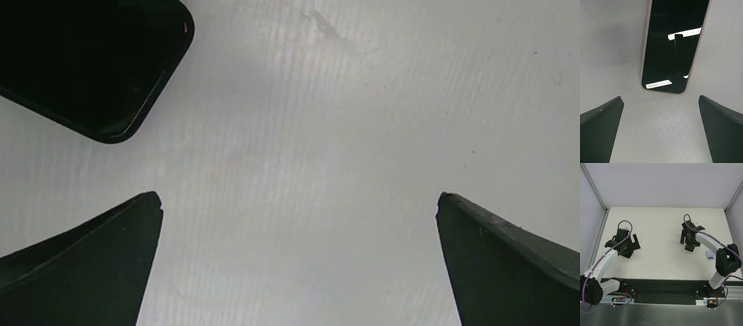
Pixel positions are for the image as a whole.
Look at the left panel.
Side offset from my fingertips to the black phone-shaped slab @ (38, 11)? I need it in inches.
The off-center distance of the black phone-shaped slab @ (38, 11) from the gripper centerline is 4.2 inches left.
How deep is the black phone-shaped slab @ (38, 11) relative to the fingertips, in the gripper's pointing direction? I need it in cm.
Looking down the gripper's axis, the fingertips are behind the black phone-shaped slab @ (38, 11) by 7.9 centimetres.
